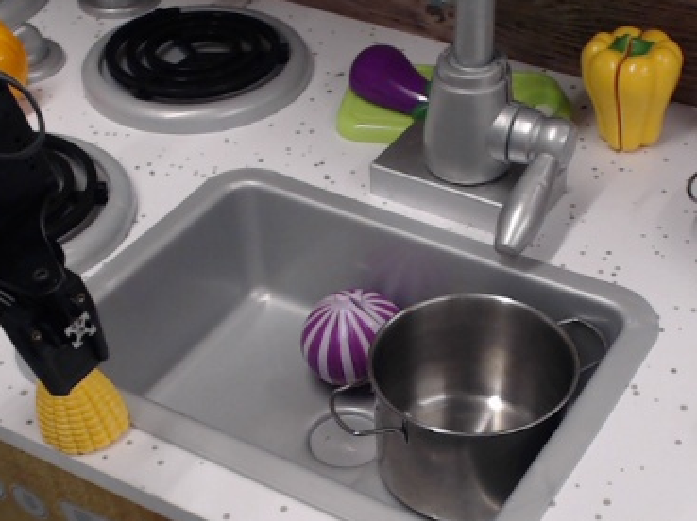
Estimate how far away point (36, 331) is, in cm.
38.8
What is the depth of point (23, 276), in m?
0.37
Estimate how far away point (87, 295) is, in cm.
39.9
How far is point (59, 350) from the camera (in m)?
0.41
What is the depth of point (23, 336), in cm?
38.9
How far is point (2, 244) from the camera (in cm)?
38.3
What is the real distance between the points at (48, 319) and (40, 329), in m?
0.004
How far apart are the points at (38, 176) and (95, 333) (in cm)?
6.0
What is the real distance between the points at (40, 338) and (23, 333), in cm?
0.7
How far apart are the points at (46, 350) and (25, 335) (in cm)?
1.1
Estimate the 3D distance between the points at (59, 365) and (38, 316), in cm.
2.5
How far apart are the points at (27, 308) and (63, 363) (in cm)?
3.7
